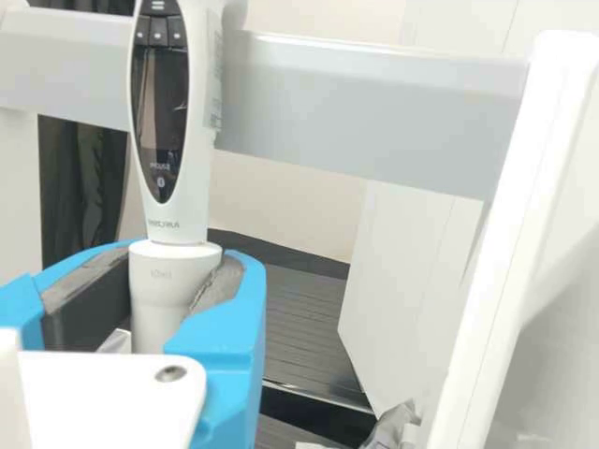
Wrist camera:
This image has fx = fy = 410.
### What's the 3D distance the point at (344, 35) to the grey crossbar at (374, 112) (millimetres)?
797 millimetres

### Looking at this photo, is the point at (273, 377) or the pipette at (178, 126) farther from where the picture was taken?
the point at (273, 377)

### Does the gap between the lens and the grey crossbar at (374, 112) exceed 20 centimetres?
no

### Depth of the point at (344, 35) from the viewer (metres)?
0.863 metres

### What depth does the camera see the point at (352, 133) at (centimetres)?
15.7 centimetres

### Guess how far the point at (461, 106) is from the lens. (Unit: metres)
0.143 metres

